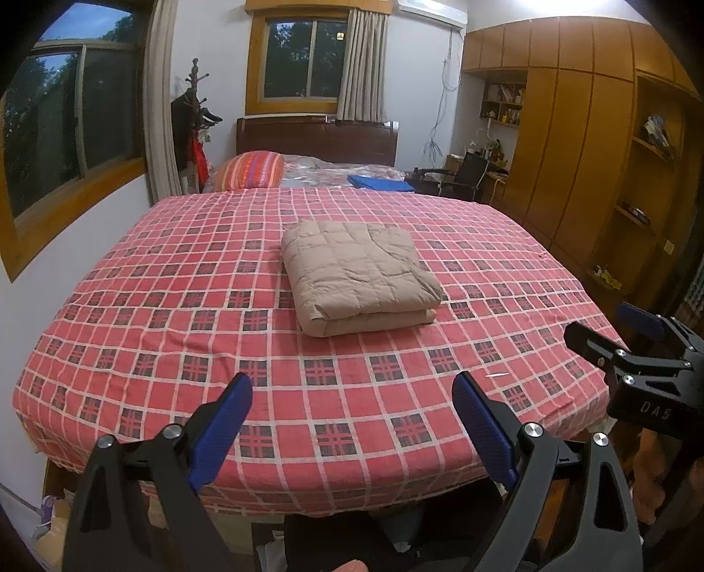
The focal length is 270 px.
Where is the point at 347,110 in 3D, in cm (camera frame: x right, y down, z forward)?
(-4.6, -202.7, 239.2)

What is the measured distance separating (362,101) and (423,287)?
2.905 meters

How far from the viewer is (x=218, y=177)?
1489 millimetres

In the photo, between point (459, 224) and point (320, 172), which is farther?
point (320, 172)

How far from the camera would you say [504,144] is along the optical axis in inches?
96.82

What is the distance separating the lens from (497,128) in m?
2.448

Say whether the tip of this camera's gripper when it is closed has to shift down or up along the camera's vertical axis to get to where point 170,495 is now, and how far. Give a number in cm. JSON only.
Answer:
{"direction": "down", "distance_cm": 2.2}

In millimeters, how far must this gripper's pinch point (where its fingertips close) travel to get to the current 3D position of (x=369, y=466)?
166

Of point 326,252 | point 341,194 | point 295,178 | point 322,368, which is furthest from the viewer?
point 295,178

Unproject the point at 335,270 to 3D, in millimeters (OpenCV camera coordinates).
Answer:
(-22, -37, 358)

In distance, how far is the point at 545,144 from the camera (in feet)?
4.620

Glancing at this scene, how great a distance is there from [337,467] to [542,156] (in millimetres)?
2300

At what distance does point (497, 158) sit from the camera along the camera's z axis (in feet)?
8.638

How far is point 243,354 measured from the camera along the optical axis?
1.063ft

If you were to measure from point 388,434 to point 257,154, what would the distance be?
80.17 inches

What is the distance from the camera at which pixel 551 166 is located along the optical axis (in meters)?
1.406

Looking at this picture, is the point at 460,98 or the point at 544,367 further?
the point at 460,98

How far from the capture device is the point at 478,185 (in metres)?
2.233

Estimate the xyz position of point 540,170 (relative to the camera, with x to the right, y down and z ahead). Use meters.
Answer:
(1.452, -0.985, 1.532)

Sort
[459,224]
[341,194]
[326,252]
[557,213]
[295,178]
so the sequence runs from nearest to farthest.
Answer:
1. [326,252]
2. [459,224]
3. [341,194]
4. [557,213]
5. [295,178]

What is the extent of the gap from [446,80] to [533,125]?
1.484 meters

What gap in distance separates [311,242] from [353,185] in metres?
1.787

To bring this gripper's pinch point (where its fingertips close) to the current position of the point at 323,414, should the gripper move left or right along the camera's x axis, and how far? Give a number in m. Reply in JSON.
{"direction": "left", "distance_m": 0.030}

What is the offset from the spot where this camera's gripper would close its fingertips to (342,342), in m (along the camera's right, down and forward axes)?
(-0.013, 0.022, 0.220)

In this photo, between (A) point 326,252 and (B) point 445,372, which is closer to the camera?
(B) point 445,372

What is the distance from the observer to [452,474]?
243 mm

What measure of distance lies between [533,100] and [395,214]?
2.026 meters
